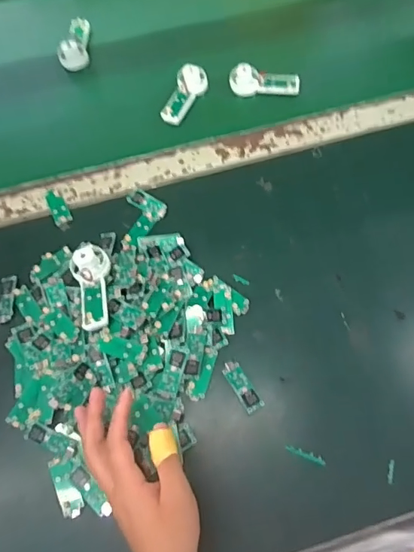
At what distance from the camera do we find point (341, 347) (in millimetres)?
456

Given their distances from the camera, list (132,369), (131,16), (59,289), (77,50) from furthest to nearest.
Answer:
(131,16)
(77,50)
(59,289)
(132,369)

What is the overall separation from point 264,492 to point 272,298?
0.183 m

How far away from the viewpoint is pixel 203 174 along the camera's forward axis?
0.553 metres

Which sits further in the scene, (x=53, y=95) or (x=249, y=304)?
(x=53, y=95)

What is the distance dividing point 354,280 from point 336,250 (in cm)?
3.9

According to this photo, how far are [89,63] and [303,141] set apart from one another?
349 mm

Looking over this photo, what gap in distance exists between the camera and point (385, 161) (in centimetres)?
53.1

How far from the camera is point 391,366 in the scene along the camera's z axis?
44.5 centimetres

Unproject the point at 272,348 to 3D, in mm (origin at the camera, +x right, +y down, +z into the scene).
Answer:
(67, 73, 462)

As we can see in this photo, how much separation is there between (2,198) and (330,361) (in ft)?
1.409

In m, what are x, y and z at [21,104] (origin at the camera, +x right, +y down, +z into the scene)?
(-0.266, -0.247, 0.645)

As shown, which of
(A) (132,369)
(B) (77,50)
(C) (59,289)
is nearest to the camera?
(A) (132,369)

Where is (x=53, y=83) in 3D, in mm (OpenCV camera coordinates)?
(-224, -283, 653)

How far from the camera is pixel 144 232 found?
1.708 ft

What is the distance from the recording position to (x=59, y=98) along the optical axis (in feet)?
2.155

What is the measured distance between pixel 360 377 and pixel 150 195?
12.21 inches

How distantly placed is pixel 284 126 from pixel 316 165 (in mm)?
71

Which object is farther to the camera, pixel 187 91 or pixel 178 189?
pixel 187 91

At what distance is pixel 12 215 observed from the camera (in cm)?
55.4

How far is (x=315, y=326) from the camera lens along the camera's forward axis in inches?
18.38

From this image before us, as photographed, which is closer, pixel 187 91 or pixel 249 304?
pixel 249 304

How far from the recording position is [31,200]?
0.557 m
